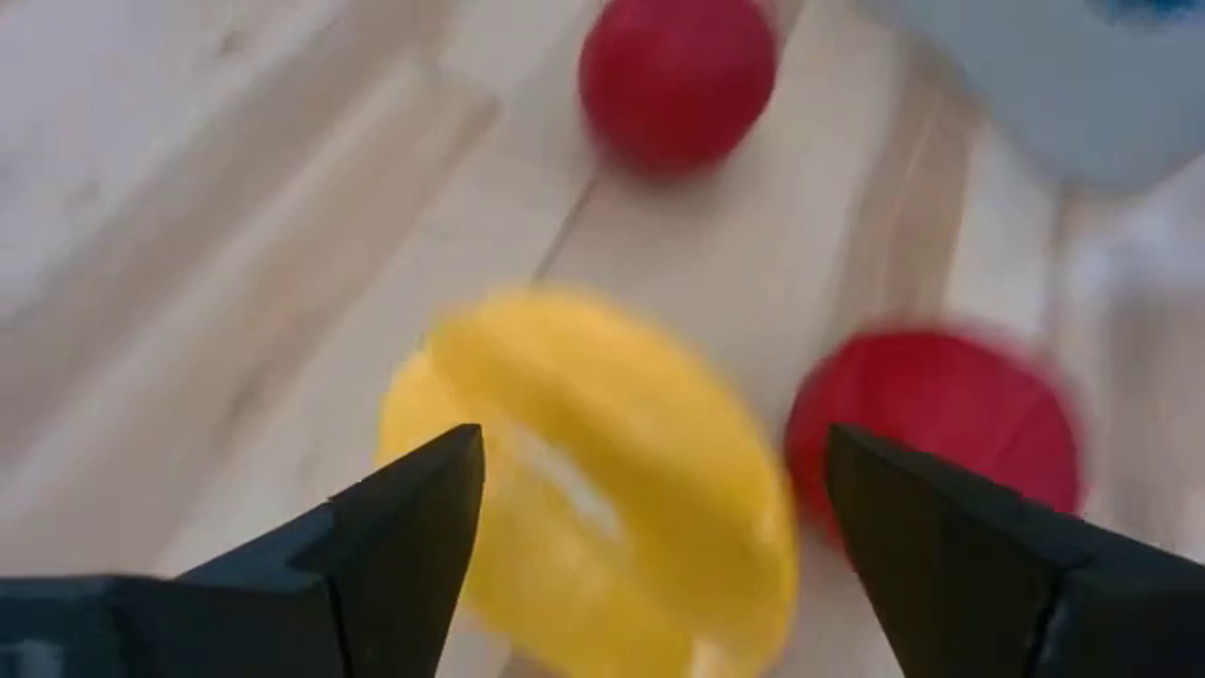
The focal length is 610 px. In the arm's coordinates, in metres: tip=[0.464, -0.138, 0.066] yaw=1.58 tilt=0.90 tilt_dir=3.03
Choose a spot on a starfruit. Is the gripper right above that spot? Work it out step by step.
Starfruit: pixel (603, 469)
Spot straight below the gripper: (645, 478)
Error right in the picture ≈ -0.009 m
Error up in the picture ≈ 0.002 m
Picture right, in the arm's axes = (cos(yaw), sin(yaw)) = (cos(1.58), sin(1.58)) = (-0.009, 1.000)
Picture up, in the arm's axes = (-sin(yaw), cos(yaw)) = (-1.000, -0.009)
Move = error right × picture right + error up × picture up = -0.009 × (-0.009, 1.000) + 0.002 × (-1.000, -0.009) = (-0.002, -0.009) m
Target = tip + move = (0.464, -0.138) + (-0.002, -0.009) = (0.462, -0.147) m
Length of the move = √((-0.002)² + (-0.009)²) = 0.009 m
Lined up (within 0.02 m)? 0.009 < 0.02, so yes
